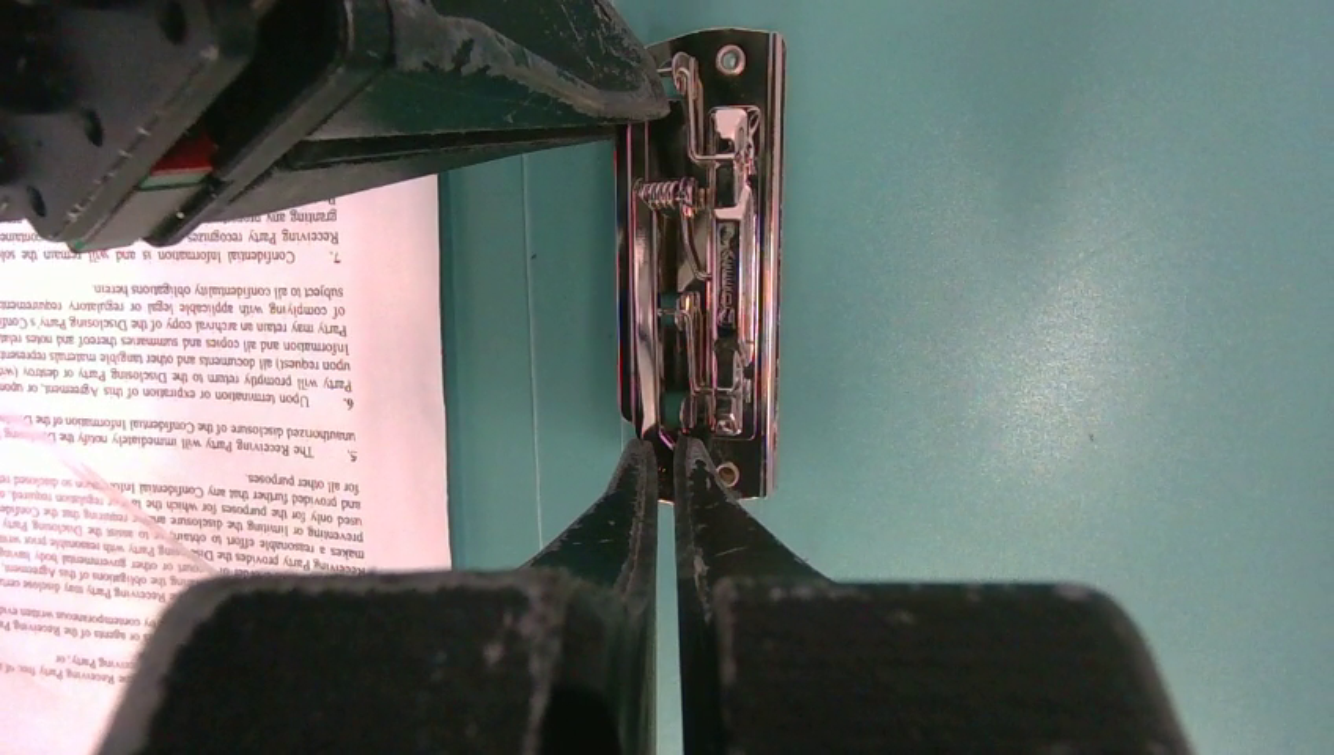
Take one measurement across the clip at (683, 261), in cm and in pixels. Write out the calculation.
True size ~ 3.4 cm
Edge pixels: (616, 260), (778, 263)
Apparent size = sqrt((778 - 616)**2 + (263 - 260)**2) = 162 px
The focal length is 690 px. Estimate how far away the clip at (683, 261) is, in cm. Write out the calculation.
Depth = focal length * true size / apparent size = 690 * 3.4 / 162 = 14.5 cm
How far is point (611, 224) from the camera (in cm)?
15.3
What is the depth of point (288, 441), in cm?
17.2
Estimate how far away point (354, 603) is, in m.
0.036
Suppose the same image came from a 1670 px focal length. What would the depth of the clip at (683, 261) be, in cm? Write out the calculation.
Depth = focal length * true size / apparent size = 1670 * 3.4 / 162 = 35.0 cm
